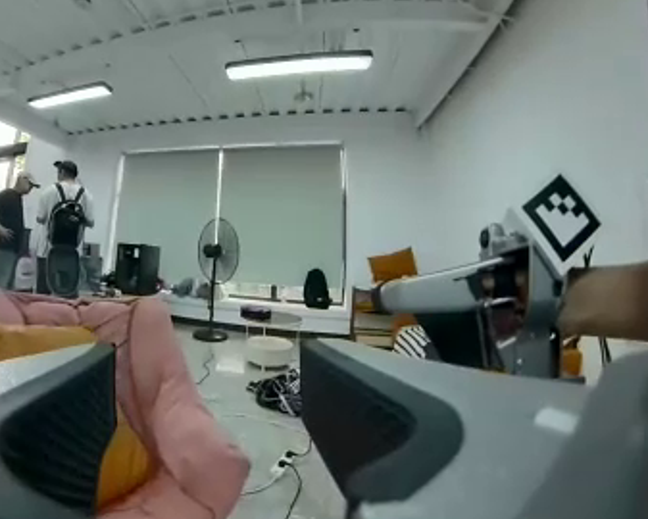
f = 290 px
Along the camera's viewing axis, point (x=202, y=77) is 2.486 metres out.
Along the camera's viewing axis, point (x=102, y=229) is 3.573 metres out.
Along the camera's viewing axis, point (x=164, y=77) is 2.364 metres out.
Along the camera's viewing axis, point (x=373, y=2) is 1.741 metres out.
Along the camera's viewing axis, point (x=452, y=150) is 3.335 metres out.
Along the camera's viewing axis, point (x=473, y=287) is 0.238 metres out.
